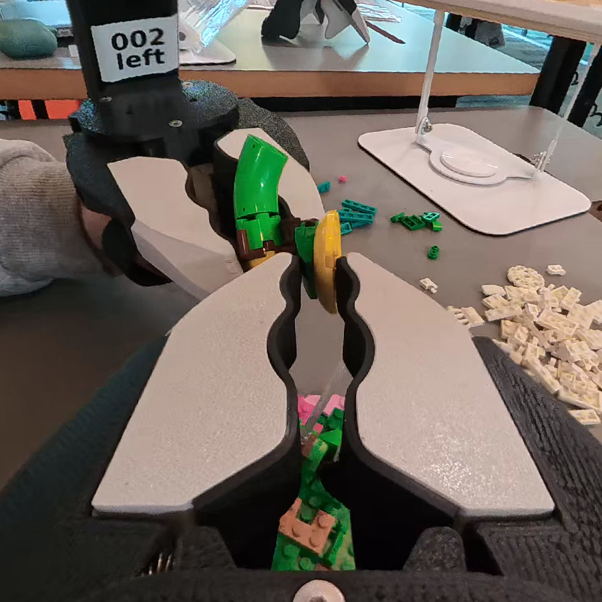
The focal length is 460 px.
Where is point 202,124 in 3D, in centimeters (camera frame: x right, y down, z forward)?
(-4.3, -7.9, 20.6)

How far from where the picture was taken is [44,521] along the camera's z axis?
0.065 m

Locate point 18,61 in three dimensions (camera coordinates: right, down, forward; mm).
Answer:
(-292, -249, 490)

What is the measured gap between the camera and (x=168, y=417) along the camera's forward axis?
0.079m

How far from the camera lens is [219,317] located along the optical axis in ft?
0.334

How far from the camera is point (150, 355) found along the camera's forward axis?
0.093 meters

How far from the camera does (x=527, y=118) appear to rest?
25.53 inches

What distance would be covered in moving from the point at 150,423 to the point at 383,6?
1.112m

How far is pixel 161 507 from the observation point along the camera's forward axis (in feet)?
0.216

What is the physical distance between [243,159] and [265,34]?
609mm

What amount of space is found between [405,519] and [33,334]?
0.277 meters

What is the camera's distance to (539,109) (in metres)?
0.679

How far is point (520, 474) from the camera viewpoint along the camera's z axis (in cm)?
6.8

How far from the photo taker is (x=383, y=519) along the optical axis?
7.4 centimetres

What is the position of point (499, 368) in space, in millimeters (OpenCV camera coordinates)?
(38, 13, 86)

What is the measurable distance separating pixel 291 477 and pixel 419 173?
452 mm
